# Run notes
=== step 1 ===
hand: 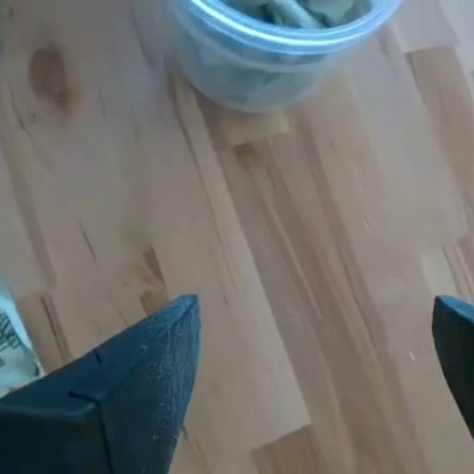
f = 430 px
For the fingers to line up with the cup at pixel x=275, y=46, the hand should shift 13 millimetres left.
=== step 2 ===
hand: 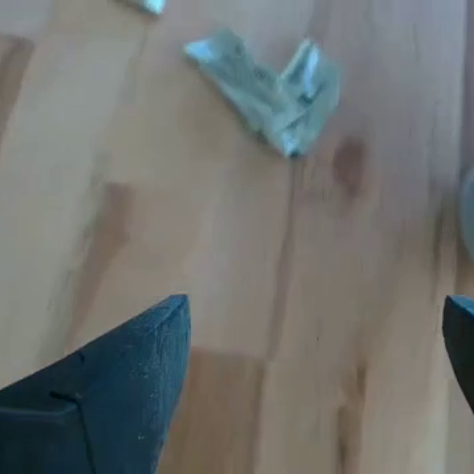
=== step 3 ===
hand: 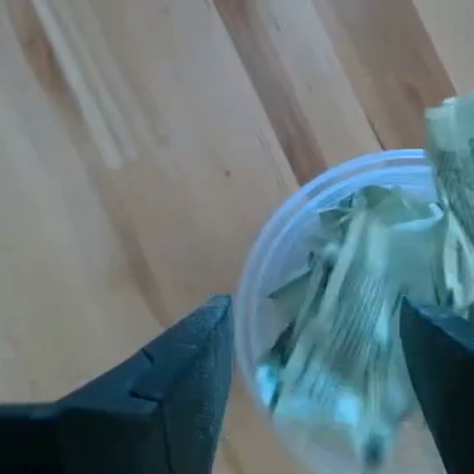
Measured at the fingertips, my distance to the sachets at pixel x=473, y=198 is 55 millimetres.
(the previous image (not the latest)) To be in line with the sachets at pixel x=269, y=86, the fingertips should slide 17 millimetres left.
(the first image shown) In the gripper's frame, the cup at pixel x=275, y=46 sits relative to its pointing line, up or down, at 66 millimetres up.
